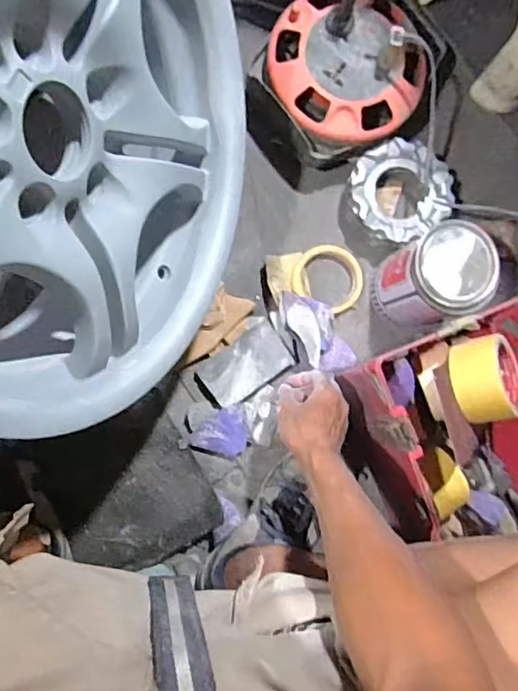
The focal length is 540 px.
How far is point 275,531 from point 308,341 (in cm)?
23.6

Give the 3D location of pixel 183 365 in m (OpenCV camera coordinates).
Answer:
(-0.100, 0.027, 0.694)

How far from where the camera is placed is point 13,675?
0.338 metres

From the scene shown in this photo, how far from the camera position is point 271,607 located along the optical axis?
0.473 meters

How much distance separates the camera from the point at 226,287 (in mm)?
728

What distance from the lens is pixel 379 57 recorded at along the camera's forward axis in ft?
2.268

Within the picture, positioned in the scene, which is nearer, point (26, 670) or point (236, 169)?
point (26, 670)

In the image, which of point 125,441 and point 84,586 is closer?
point 84,586

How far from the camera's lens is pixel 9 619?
1.178 ft

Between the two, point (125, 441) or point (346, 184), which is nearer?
point (125, 441)

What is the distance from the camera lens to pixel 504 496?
75.3 cm

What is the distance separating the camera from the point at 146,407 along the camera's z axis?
677 millimetres

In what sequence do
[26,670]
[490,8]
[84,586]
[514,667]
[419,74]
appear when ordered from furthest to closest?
[490,8]
[419,74]
[84,586]
[514,667]
[26,670]

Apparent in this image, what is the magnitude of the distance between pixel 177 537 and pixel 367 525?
0.986 ft

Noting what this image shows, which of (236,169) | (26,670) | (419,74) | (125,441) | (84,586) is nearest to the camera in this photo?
(26,670)

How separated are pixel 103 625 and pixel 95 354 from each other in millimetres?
217

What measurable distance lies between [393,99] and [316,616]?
0.593 m

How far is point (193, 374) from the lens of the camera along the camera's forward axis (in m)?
0.693

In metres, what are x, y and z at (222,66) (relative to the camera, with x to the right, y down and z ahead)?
(-0.038, -0.273, 0.536)

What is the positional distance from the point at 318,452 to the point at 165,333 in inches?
7.64

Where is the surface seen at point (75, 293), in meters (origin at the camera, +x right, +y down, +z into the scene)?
(-0.149, -0.042, 0.423)

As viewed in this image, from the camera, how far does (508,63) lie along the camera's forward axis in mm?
732

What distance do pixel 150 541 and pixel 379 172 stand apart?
0.556 m
